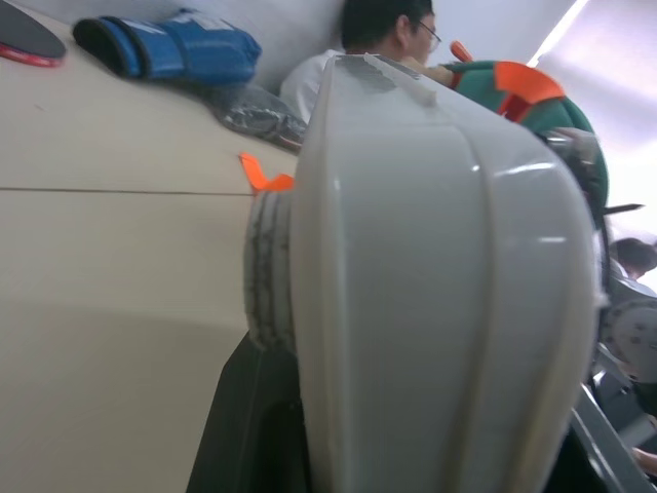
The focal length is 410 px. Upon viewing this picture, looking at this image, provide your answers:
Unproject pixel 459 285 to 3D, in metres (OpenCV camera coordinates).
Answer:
(0.016, 0.005, 0.050)

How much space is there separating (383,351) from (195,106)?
0.524 m

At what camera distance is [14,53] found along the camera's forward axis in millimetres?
351

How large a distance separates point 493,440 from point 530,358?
13 mm

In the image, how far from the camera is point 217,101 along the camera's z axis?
0.566 metres

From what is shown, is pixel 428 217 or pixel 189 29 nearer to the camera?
pixel 428 217

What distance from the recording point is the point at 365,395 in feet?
0.168

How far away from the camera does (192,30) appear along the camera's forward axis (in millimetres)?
552

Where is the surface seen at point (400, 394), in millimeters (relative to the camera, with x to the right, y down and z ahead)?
(9, 19, 52)

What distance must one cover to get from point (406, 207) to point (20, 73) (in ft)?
1.358

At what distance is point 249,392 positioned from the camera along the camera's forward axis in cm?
6.1

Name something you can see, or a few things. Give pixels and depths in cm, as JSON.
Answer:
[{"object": "white box", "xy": [440, 277], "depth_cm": 5.0}]

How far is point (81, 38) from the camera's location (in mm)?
467

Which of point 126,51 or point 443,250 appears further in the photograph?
point 126,51

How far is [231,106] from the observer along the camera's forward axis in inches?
21.70

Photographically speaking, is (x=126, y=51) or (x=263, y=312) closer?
(x=263, y=312)

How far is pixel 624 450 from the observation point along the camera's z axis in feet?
0.197

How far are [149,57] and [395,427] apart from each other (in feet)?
1.780
